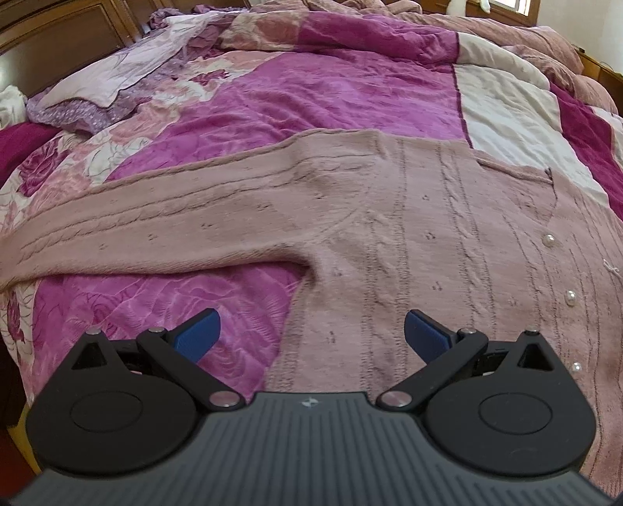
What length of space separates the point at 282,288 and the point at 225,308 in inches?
1.61

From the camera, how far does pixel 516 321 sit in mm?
172

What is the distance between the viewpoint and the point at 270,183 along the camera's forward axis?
0.251 m

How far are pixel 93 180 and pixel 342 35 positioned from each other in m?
0.595

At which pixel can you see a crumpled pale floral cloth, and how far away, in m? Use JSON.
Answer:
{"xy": [129, 74], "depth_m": 0.435}

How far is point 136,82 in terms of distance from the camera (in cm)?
44.9

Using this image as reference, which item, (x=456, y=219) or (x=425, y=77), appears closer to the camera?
(x=456, y=219)

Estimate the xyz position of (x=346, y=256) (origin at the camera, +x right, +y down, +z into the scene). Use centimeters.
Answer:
(2.4, 0.9, 20.4)

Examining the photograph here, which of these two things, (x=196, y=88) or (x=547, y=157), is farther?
(x=196, y=88)

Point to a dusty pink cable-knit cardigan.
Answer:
(428, 241)

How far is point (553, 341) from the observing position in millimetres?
156

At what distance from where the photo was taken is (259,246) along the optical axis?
0.200 meters

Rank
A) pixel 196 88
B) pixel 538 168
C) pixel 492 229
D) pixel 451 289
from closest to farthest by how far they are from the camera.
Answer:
pixel 451 289 → pixel 492 229 → pixel 538 168 → pixel 196 88

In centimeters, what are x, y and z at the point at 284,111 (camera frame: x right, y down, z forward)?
(-3.5, -17.2, 35.0)

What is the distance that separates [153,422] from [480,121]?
0.529 m

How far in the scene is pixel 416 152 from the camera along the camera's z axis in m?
0.302

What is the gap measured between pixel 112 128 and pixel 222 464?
1.555 ft

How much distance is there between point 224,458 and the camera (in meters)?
0.041

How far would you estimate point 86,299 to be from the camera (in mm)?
177
